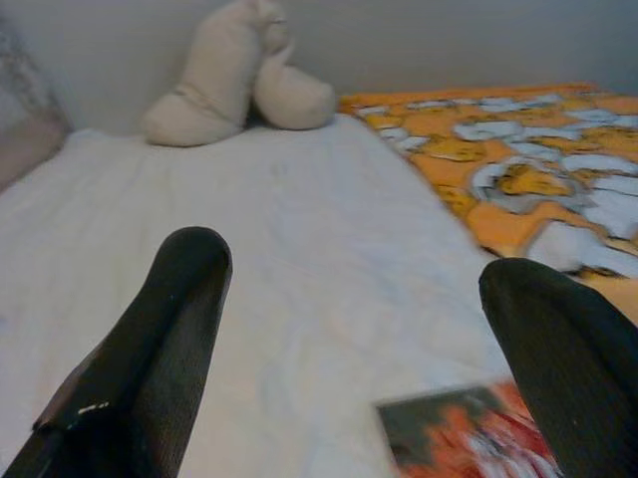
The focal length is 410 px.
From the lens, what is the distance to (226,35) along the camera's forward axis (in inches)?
37.75

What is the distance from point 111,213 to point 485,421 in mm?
621

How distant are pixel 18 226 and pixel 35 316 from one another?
28.0 cm

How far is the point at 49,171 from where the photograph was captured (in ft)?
2.837

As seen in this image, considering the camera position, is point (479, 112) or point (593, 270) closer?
point (593, 270)

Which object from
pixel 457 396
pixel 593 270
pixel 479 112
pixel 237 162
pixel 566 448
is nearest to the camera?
pixel 566 448

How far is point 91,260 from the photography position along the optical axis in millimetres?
547

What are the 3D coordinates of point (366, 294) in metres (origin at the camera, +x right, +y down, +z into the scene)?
(0.047, 0.058, 0.458)

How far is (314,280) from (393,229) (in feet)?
0.516

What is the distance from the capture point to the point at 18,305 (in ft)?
1.537

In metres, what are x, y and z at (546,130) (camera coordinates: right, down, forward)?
(0.500, -0.251, 0.918)

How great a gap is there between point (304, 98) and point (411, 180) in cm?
43.1

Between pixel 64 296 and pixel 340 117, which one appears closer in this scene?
pixel 64 296

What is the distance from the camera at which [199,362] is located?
0.083 m

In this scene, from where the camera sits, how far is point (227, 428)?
319mm

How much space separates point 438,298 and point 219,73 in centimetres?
79.5

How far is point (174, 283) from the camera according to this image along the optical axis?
0.078 meters

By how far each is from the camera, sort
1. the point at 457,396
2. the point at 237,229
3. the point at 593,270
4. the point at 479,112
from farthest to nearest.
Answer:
the point at 479,112
the point at 237,229
the point at 593,270
the point at 457,396

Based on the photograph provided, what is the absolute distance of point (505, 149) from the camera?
0.809m

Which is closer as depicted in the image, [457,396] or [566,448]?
[566,448]

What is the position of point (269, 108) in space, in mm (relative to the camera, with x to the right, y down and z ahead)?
(-137, -340, 1037)

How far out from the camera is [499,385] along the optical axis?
327 millimetres

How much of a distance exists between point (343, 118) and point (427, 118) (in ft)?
0.731
